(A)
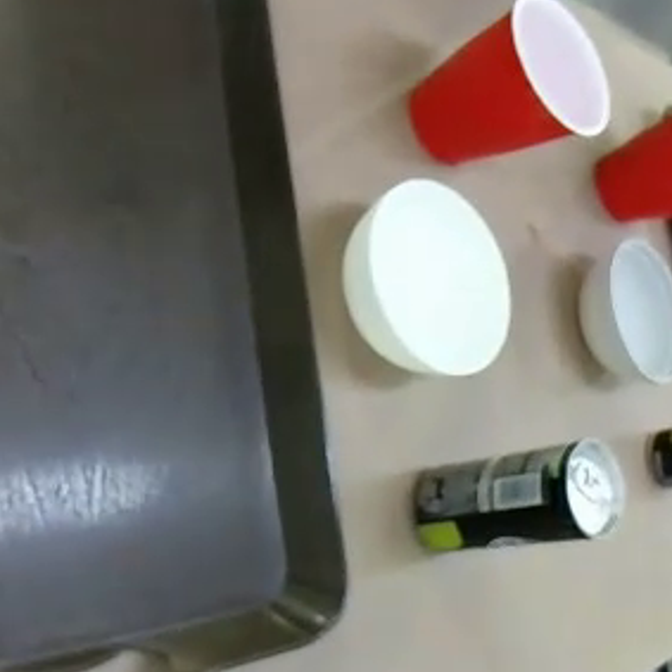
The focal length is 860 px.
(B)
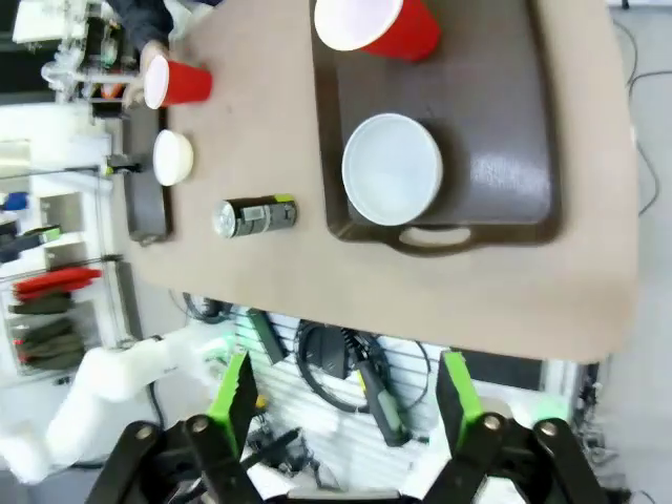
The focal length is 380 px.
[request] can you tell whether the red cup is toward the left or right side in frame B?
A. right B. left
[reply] B. left
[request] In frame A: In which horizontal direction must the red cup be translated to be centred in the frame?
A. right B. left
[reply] B. left
